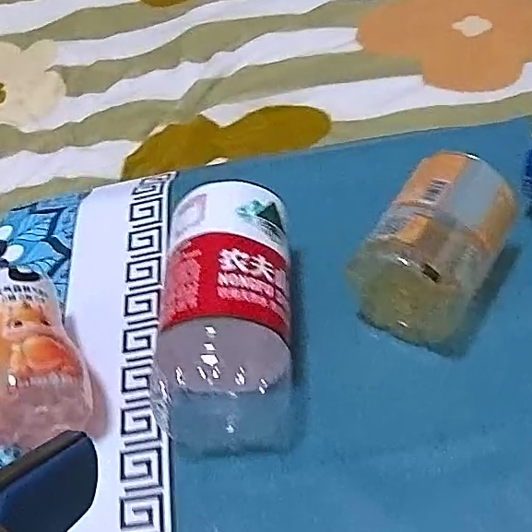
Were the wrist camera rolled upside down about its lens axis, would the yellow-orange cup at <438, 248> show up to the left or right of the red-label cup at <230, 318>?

left

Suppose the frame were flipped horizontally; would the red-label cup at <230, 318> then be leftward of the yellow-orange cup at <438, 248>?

no

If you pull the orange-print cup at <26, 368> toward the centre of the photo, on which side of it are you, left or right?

right

